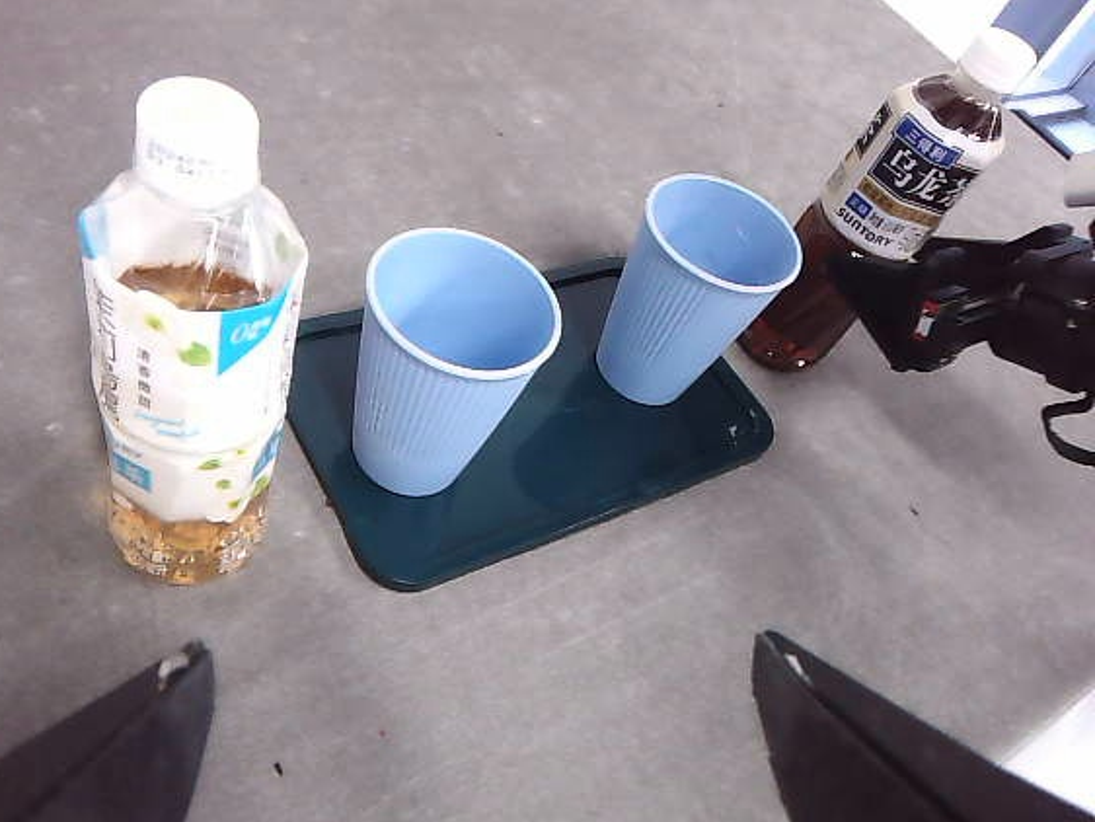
Would the bottle at x=191, y=254 make it through a 100 mm-wide passage? Answer in JSON. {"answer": true}
